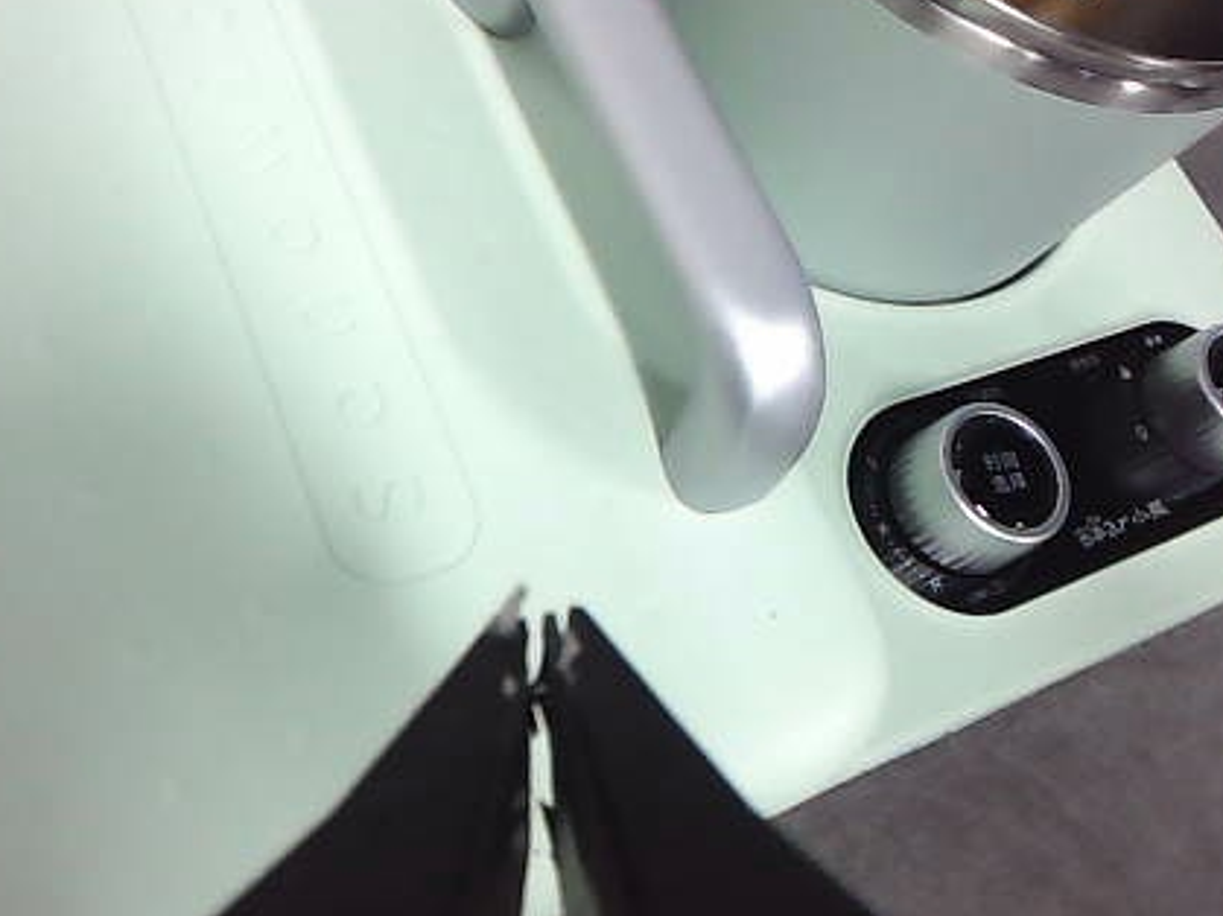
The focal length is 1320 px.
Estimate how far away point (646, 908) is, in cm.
7.5
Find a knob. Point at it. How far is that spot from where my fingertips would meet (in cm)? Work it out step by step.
Where the fingertips would meet: at (551, 655), depth ≈ 12.3 cm
Knob: at (976, 482), depth ≈ 28.2 cm
Forward = object depth - fingertip depth = 28.2 - 12.3 = 15.9 cm
Right of the fingertips ≈ 9.1 cm
Down from the fingertips ≈ 0.1 cm
Total distance = sqrt(forward^2 + right^2 + down^2) = sqrt(15.9^2 + 9.1^2 + 0.1^2) = 18.3 cm
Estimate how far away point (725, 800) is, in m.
0.086
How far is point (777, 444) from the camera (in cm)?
22.6
